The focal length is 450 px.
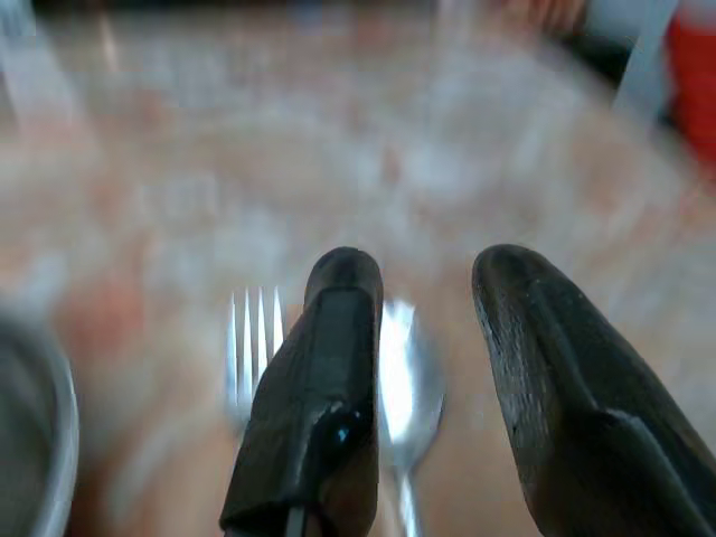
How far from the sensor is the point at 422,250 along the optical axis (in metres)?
0.220

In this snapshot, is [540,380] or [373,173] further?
[373,173]

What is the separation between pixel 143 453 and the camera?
0.150 m

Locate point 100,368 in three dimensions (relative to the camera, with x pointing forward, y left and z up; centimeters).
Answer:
(17.4, 10.1, -4.0)

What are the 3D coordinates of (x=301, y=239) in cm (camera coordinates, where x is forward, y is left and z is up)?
(22.5, 3.0, 1.2)

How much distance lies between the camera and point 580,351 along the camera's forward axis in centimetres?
6.2

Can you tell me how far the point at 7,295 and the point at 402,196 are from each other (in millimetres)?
198

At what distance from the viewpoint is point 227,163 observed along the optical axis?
280 millimetres

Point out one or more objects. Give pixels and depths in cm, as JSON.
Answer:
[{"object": "fork", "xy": [255, 337], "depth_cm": 17.8}, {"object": "spoon", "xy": [408, 386], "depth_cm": 16.2}]

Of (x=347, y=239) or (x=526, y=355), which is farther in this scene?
(x=347, y=239)

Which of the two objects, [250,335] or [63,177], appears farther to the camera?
[63,177]

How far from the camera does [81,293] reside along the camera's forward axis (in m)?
0.205

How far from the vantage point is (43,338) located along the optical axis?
0.152 metres

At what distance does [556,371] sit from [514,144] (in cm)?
26.6

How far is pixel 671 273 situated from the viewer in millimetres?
209

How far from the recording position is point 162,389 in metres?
0.166

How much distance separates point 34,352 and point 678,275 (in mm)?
261

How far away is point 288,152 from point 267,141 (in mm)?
22
